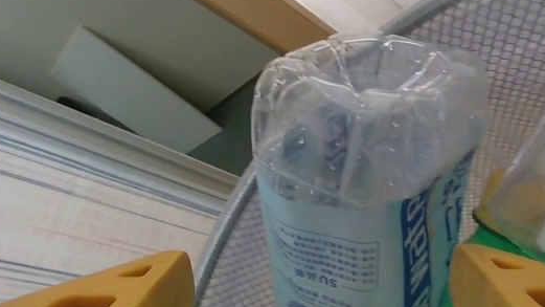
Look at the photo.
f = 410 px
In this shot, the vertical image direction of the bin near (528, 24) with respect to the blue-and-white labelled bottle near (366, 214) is up.
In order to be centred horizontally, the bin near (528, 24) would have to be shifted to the left.
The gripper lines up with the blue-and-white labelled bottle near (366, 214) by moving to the right.
